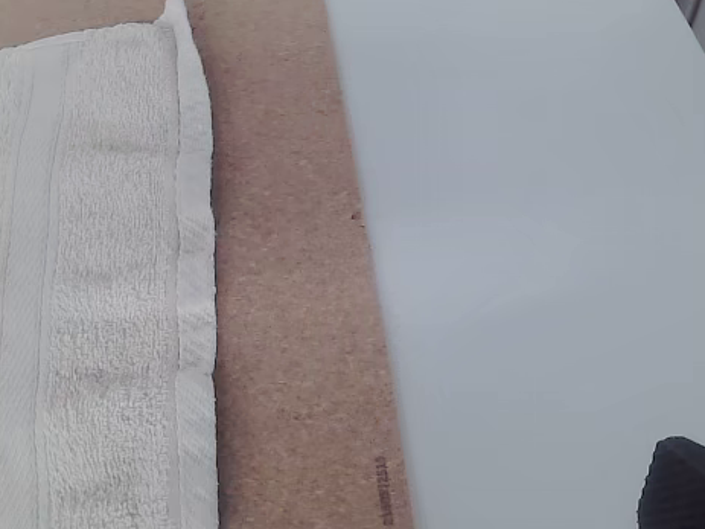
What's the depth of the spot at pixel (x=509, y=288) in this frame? Approx. 30.4 cm.
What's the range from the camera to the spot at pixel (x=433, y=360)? Approx. 29.1 cm.
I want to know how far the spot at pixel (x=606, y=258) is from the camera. Approx. 31.0 cm.
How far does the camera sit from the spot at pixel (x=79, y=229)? Approx. 31.3 cm.
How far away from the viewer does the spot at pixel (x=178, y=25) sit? Approx. 36.2 cm.
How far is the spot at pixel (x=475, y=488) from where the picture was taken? Approx. 26.7 cm.
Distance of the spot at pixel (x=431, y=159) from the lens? Approx. 33.4 cm.
